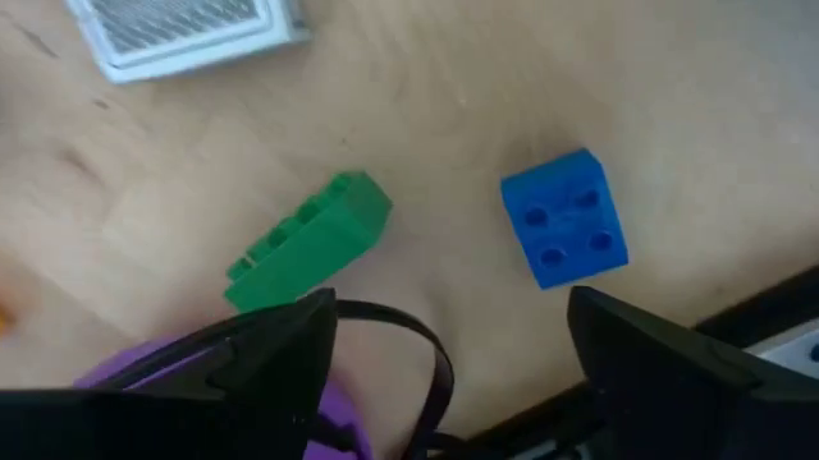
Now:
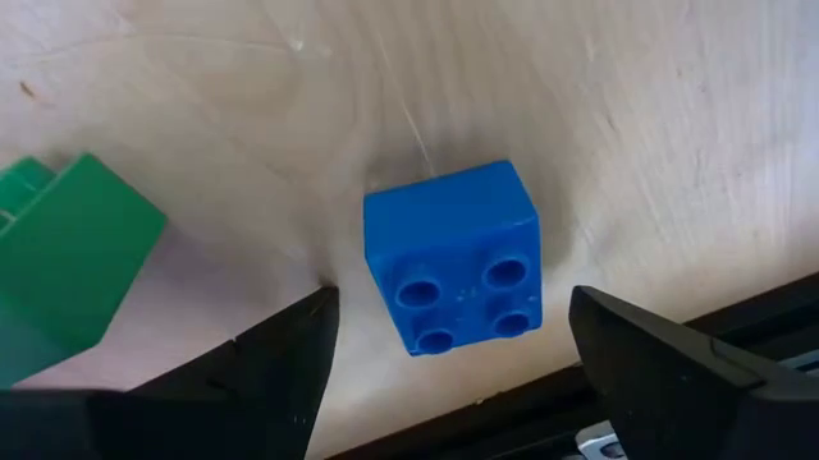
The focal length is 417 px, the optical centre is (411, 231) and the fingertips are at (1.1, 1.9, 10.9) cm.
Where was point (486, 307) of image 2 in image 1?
[580, 228]
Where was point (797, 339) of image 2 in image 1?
out of view
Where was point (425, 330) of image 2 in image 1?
[543, 247]
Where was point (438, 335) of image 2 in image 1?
[552, 251]
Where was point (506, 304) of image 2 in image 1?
[593, 225]
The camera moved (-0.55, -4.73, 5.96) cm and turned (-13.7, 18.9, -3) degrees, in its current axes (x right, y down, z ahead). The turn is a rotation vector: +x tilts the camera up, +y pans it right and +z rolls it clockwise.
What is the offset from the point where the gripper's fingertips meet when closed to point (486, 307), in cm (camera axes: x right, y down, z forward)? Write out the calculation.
Same point in image 1: (580, 228)
Lens distortion: small
With the camera's turn undone = (580, 228) rotated by (13.7, -18.9, 3) degrees = (438, 134)
Disparity in y = 134 - 307 = -173 px
Pixels from centre = 134 - 231 = -97 px
Depth = (focal length * move down - pixels from centre * move ahead) / disparity = (417 * (-4.73) - (-97) * 5.96) / (-173) = (-1972.41 - (-578.12)) / (-173) = -1394.29 / (-173) = 8.1 cm
Right of the camera = (x - centre x) * depth / focal length = (486 - 411) * 8.1 / 417 = 1.5 cm
Down from the camera = (y - centre y) * depth / focal length = (307 - 231) * 8.1 / 417 = 1.5 cm
From the fingertips = (right, down, depth) - fingertips = (1.5, 1.5, 8.1) - (1.1, 1.9, 10.9) = (0.4, -0.4, -2.8) cm
Is that point where the fingertips would close? maybe
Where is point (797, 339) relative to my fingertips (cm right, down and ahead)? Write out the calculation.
Same point in image 1: out of view, so can't triangulate
Depth ~ 12.5 cm
Right of the camera ~ 11.8 cm
Down from the camera ~ 3.3 cm
From the fingertips = (right, down, depth) - fingertips = (11.8, 3.3, 12.5) - (1.1, 1.9, 10.9) = (10.7, 1.4, 1.6) cm
Is that point where the fingertips would close? no
